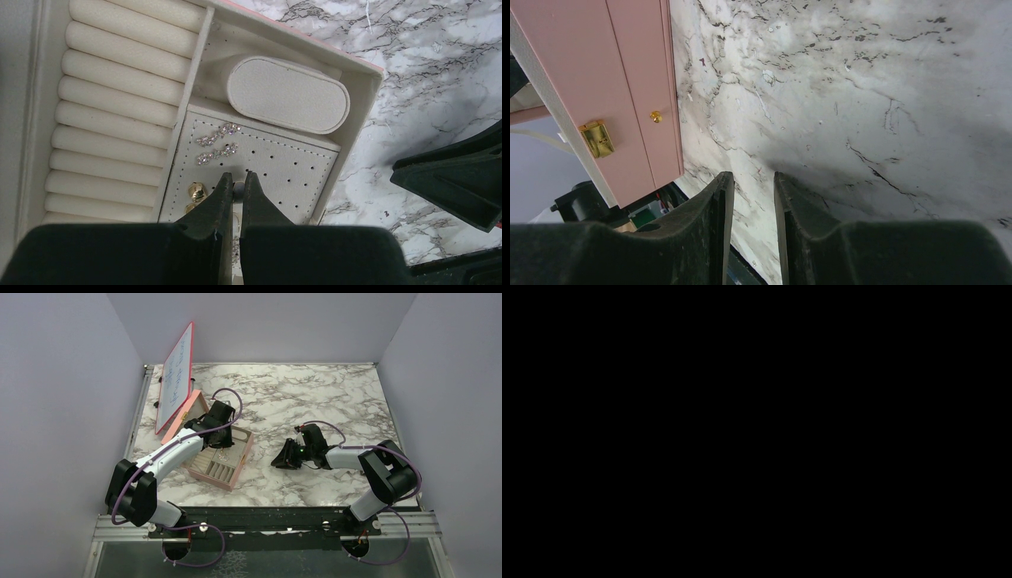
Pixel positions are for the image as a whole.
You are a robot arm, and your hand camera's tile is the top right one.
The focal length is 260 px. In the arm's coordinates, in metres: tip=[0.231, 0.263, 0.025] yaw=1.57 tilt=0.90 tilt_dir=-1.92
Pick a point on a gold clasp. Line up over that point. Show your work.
Gold clasp: at (596, 138)
Where the gripper would land: (769, 167)
Error right in the image ≈ -0.114 m
Error up in the image ≈ -0.004 m
Image right, in the arm's axes = (cos(yaw), sin(yaw)) = (cos(1.57), sin(1.57)) = (0.001, 1.000)
Image up, in the arm's axes = (-sin(yaw), cos(yaw)) = (-1.000, 0.001)
Move = error right × image right + error up × image up = -0.114 × (0.001, 1.000) + (-0.004) × (-1.000, 0.001) = (0.004, -0.114) m
Goal = tip + move = (0.231, 0.263) + (0.004, -0.114) = (0.235, 0.149) m
Distance to move = √(0.004² + (-0.114)²) = 0.114 m
Lined up already (within 0.02 m)? 0.114 ≥ 0.02, so no
